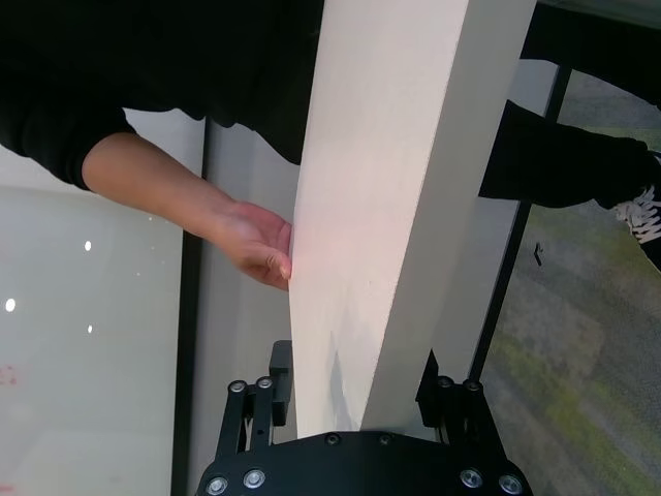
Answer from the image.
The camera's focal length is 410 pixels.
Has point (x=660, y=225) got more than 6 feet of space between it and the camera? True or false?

false

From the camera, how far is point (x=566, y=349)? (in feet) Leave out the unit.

3.5

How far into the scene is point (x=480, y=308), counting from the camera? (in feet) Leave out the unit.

4.7

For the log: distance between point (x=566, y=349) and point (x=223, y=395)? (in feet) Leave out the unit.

3.5

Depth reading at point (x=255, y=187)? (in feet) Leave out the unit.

3.8

